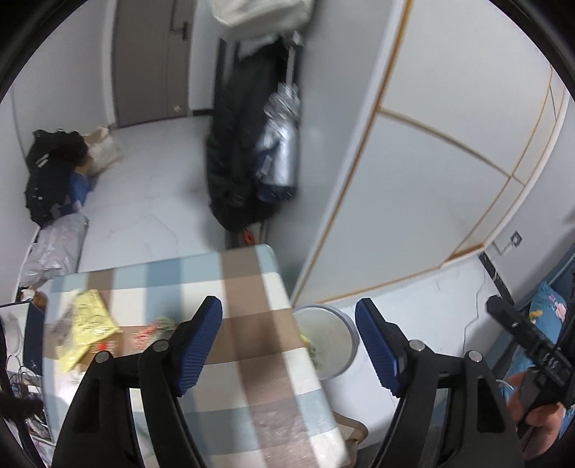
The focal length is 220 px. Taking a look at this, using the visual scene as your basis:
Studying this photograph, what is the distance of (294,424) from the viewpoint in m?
0.204

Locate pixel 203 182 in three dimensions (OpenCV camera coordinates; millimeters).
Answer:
(-462, -349, 1143)

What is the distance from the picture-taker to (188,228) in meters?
0.920

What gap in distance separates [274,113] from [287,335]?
1.171 feet

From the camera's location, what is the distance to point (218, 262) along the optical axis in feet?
1.105

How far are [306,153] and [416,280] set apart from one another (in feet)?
2.907

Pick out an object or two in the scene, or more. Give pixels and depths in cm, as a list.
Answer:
- table (252, 284): 32.3 cm

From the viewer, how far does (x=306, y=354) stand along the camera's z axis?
0.269m

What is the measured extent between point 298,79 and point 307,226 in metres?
0.284

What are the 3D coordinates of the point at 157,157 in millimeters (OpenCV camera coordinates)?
(-902, -615, 1269)

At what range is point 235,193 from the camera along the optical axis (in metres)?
0.441

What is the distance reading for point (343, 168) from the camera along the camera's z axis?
0.278 meters

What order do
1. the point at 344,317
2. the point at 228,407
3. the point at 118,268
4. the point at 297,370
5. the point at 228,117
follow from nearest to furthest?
the point at 228,407 < the point at 297,370 < the point at 118,268 < the point at 228,117 < the point at 344,317

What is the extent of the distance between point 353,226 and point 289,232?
15.7cm

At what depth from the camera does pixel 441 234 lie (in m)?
0.568

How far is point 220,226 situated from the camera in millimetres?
954

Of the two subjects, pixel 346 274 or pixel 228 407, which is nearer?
pixel 228 407

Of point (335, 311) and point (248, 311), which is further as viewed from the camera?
point (335, 311)
